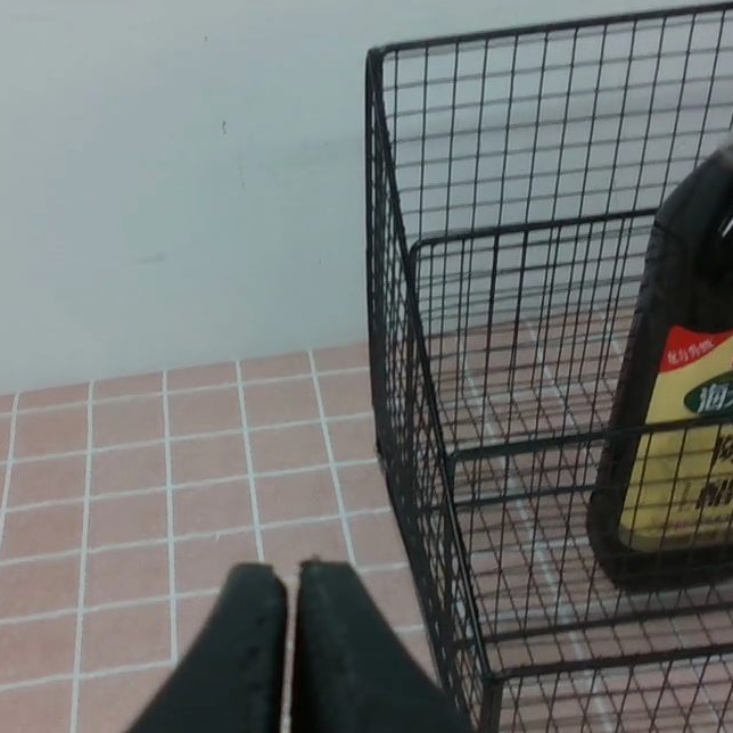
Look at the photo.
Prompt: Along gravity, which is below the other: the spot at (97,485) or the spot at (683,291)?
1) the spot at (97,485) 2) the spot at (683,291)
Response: 1

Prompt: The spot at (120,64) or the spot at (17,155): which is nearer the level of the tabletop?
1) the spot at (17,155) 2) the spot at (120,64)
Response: 1

